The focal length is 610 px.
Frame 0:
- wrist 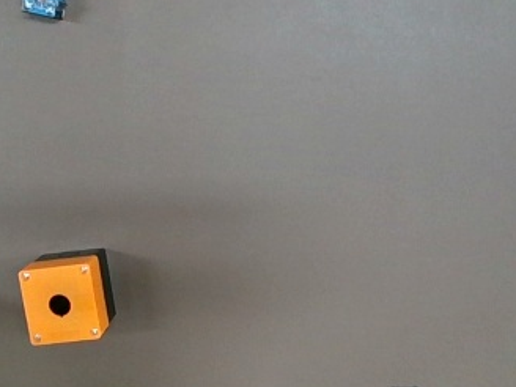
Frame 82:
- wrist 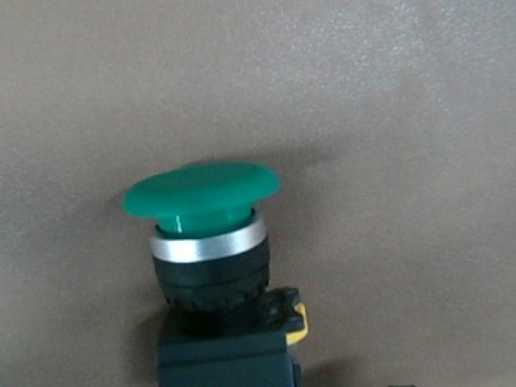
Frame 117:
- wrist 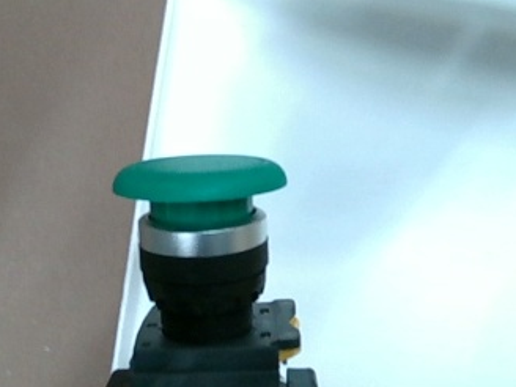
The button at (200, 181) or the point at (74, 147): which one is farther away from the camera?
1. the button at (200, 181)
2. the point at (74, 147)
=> 2.
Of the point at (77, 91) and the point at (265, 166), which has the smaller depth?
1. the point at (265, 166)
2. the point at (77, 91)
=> 1.
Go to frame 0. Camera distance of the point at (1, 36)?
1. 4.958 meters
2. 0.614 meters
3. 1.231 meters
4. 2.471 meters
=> 2.
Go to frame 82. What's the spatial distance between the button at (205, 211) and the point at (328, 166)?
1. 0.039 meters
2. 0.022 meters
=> 1.
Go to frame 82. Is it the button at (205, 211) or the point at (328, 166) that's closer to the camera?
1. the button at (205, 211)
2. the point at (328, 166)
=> 1.
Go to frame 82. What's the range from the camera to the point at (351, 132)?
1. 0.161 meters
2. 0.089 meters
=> 1.
